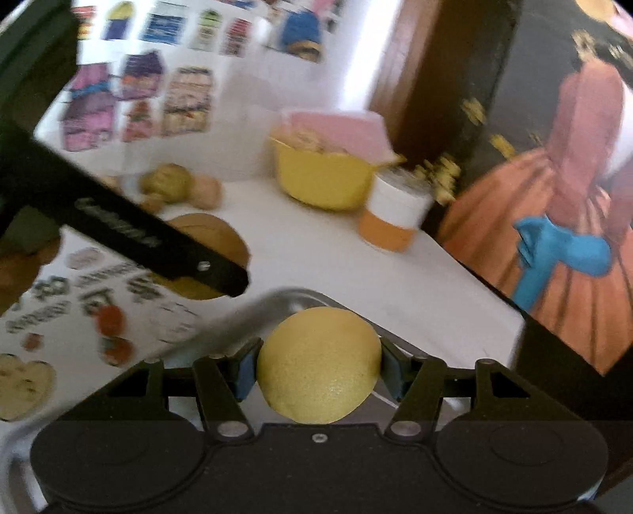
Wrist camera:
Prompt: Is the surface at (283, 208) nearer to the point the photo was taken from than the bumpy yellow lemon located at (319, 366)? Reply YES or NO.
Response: NO.

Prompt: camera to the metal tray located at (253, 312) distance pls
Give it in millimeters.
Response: That's 237 millimeters.

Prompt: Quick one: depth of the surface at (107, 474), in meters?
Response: It's 0.033 meters away.

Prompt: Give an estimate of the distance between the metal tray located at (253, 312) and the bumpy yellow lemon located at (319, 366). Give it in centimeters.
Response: Around 14.1 centimeters, point to point.

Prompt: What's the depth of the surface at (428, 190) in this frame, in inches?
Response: It's roughly 14.2 inches from the lens.

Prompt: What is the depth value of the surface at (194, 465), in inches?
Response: Approximately 1.6 inches.

